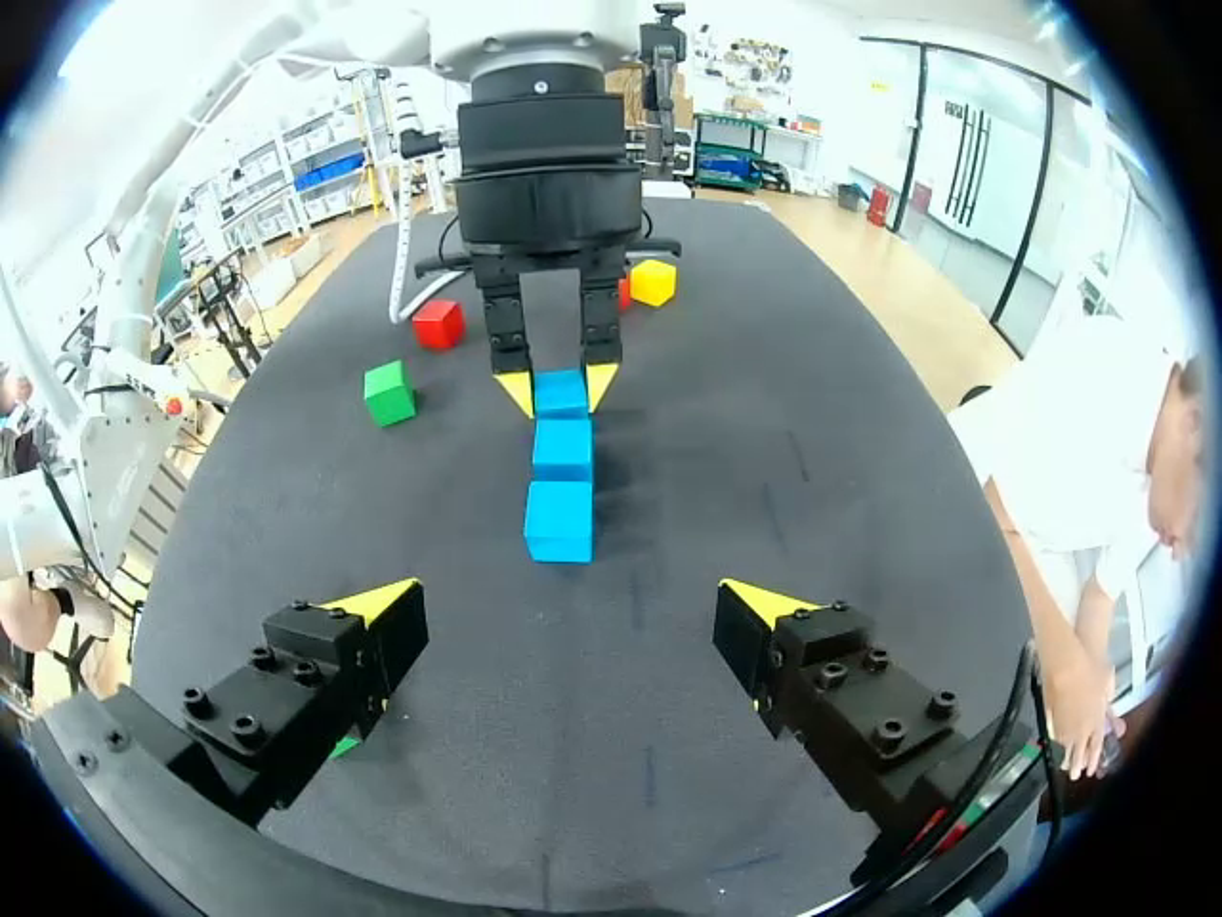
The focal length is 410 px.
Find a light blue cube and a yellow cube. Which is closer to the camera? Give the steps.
Light blue cube: at (562, 438), depth ~ 21.1 cm
Yellow cube: at (655, 277), depth ~ 32.6 cm
Depths: 21.1 < 32.6
Closer to the camera: light blue cube
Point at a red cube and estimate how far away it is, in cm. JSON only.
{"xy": [440, 323], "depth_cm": 29.7}
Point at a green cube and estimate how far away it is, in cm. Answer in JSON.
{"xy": [388, 383], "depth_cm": 24.9}
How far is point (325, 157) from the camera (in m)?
2.78
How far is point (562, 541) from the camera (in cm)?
17.8
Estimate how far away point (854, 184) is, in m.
3.08
